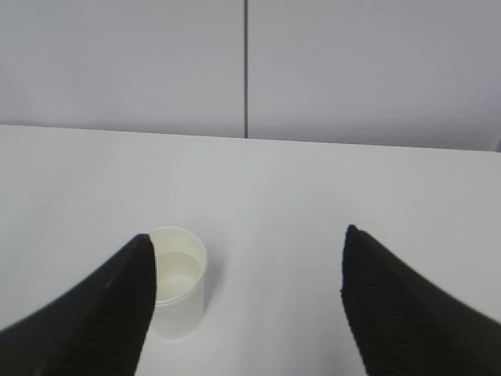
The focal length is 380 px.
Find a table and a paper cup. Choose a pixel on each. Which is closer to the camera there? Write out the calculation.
Table: pixel (313, 189), depth ≈ 50.3 cm
Paper cup: pixel (178, 280), depth ≈ 38.1 cm
Comparison: 38.1 < 50.3
Closer: paper cup
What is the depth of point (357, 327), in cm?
10.8
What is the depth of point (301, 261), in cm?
42.3
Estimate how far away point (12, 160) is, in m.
0.549
